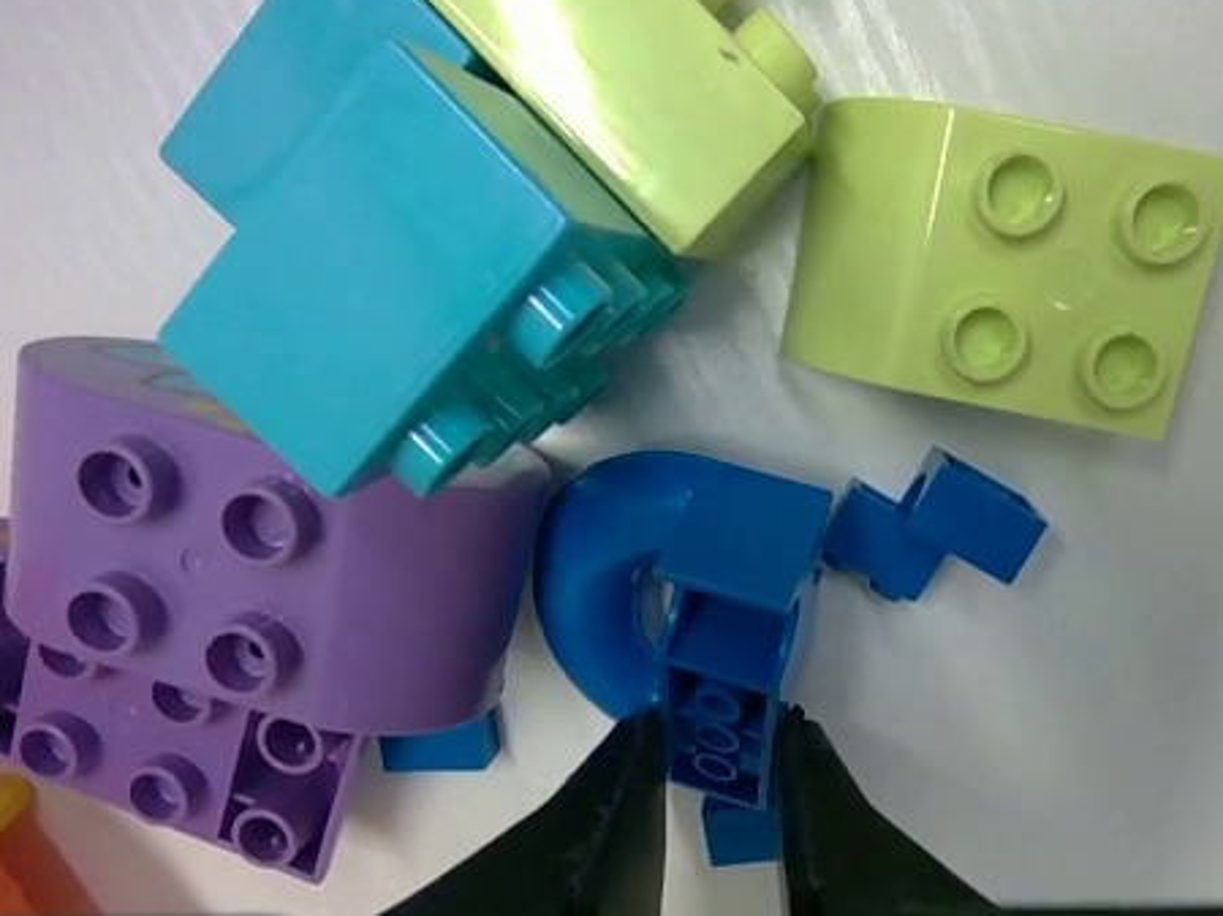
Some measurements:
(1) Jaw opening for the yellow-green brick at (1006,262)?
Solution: 3.1 centimeters
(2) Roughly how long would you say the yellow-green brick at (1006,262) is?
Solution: 4.8 centimeters
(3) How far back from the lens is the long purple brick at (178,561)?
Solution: 11.8 centimeters
